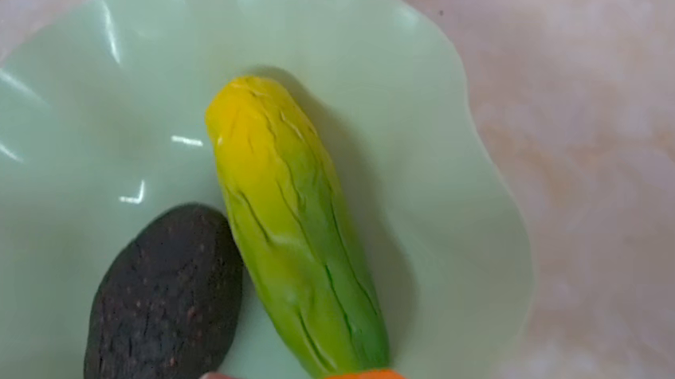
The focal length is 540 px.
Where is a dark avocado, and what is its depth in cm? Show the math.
Position in the image: (169, 291)
Edges: (92, 307), (216, 368)
Apparent size = sqrt((216 - 92)**2 + (368 - 307)**2) = 138 px
True size ~ 4.9 cm
Distance from the camera = focal length * true size / apparent size = 540 * 4.9 / 138 = 19.2 cm
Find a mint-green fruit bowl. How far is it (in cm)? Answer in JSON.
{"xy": [78, 148], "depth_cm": 23.6}
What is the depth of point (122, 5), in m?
0.219
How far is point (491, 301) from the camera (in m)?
0.154
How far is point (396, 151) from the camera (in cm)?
18.8
